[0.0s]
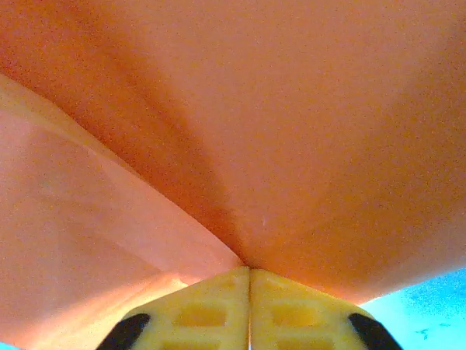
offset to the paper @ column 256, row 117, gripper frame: Right 0.1 cm, up 5.5 cm and back 0.9 cm
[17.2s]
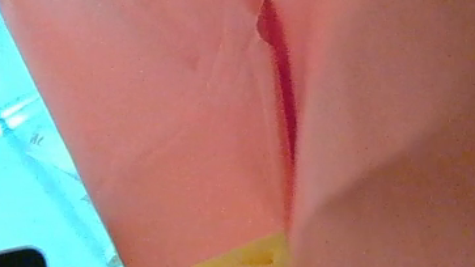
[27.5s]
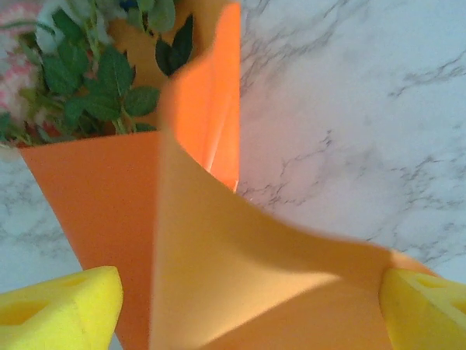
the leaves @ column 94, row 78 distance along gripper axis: 26.4 cm
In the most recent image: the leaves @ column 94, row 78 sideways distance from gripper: Left 16.9 cm
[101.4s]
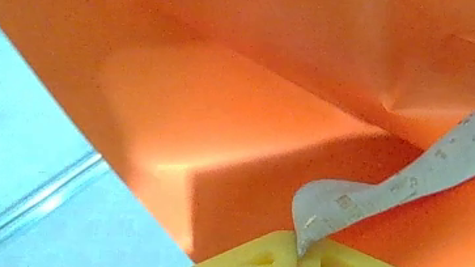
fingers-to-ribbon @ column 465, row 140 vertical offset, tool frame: Up 0.4 cm
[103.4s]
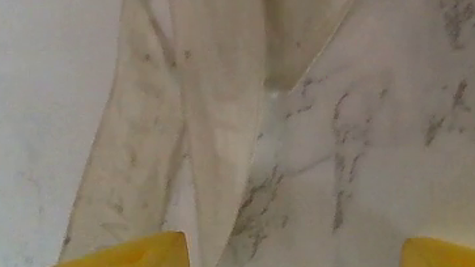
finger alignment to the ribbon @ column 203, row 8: Left 2.0 cm and up 3.8 cm
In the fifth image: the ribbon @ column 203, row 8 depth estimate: 10.6 cm
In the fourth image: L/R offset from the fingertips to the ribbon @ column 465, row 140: Right 4.0 cm
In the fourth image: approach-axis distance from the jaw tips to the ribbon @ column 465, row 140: 3.4 cm
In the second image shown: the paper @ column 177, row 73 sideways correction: Left 3.4 cm
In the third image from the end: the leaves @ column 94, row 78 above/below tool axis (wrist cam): Up 2.1 cm
